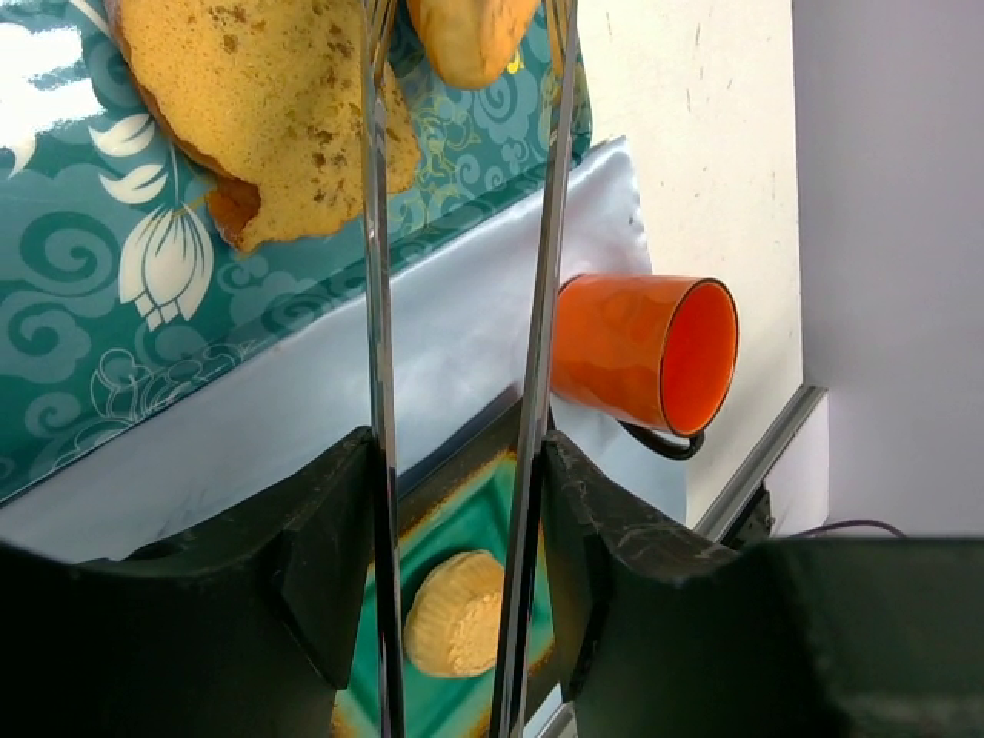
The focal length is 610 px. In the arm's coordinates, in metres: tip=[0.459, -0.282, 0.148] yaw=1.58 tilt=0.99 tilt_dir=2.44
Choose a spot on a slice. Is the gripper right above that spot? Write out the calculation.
Slice: at (248, 80)
Spot straight below the gripper: (252, 375)
Offset right in the image ~ -0.003 m
Offset up in the image ~ 0.102 m
Image right, in the arm's axes = (cos(yaw), sin(yaw)) = (cos(1.58), sin(1.58)) = (-0.009, 1.000)
Image up, in the arm's axes = (-sin(yaw), cos(yaw)) = (-1.000, -0.009)
Move = offset right * image right + offset up * image up = -0.003 * (-0.009, 1.000) + 0.102 * (-1.000, -0.009) = (-0.102, -0.004) m
Target = tip + move = (0.459, -0.282) + (-0.102, -0.004) = (0.357, -0.286) m
Distance to move = sqrt((-0.102)**2 + (-0.004)**2) = 0.102 m
Lined up (within 0.02 m)? 0.102 >= 0.02, so no
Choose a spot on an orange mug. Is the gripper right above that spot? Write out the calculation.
Orange mug: at (643, 342)
Spot straight below the gripper: (252, 375)
Offset right in the image ~ 0.179 m
Offset up in the image ~ 0.002 m
Image right, in the arm's axes = (cos(yaw), sin(yaw)) = (cos(1.58), sin(1.58)) = (-0.009, 1.000)
Image up, in the arm's axes = (-sin(yaw), cos(yaw)) = (-1.000, -0.009)
Move = offset right * image right + offset up * image up = 0.179 * (-0.009, 1.000) + 0.002 * (-1.000, -0.009) = (-0.004, 0.179) m
Target = tip + move = (0.459, -0.282) + (-0.004, 0.179) = (0.455, -0.103) m
Distance to move = sqrt((-0.004)**2 + 0.179**2) = 0.179 m
Lined up (within 0.02 m)? 0.179 >= 0.02, so no
